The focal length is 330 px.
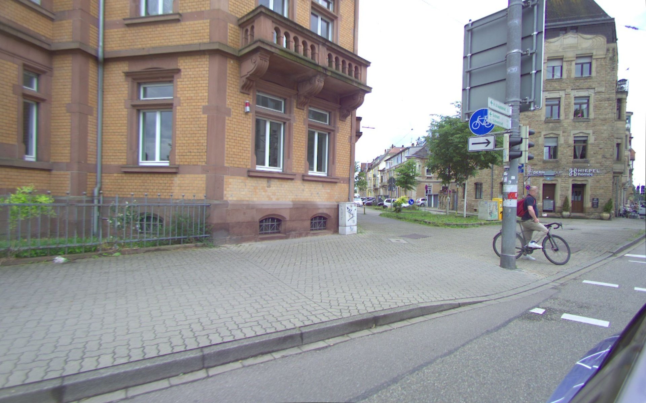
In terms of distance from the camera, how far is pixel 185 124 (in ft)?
27.5

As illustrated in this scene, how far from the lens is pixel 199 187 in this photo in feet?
27.2

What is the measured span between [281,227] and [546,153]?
3043 centimetres

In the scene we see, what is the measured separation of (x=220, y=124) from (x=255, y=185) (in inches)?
70.4

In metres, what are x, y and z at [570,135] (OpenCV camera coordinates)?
(22.38, -5.31, 29.74)

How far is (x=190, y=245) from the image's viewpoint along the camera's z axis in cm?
773

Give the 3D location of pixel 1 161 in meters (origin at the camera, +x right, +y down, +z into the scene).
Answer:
(-7.11, -0.78, 7.48)

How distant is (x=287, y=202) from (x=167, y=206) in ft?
10.5

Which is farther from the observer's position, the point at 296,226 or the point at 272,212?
the point at 296,226

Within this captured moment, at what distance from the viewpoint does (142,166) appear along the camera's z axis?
852 centimetres

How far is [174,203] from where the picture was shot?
330 inches

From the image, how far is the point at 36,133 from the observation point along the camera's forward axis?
8429 mm

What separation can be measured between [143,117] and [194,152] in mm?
3857

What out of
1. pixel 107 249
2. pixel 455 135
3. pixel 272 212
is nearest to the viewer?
pixel 107 249

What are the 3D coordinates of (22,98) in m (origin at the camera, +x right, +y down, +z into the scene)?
(-7.15, -2.32, 8.07)

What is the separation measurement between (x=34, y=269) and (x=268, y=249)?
4.20 m

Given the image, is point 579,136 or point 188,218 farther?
point 579,136

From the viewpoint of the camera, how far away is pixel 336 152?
11.4 meters

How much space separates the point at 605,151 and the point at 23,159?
126ft

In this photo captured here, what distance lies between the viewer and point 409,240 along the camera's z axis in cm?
1003

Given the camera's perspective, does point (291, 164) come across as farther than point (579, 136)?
No

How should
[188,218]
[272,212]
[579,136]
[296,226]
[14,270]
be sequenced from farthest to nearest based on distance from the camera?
[579,136]
[296,226]
[272,212]
[188,218]
[14,270]

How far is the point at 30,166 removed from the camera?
26.4 ft
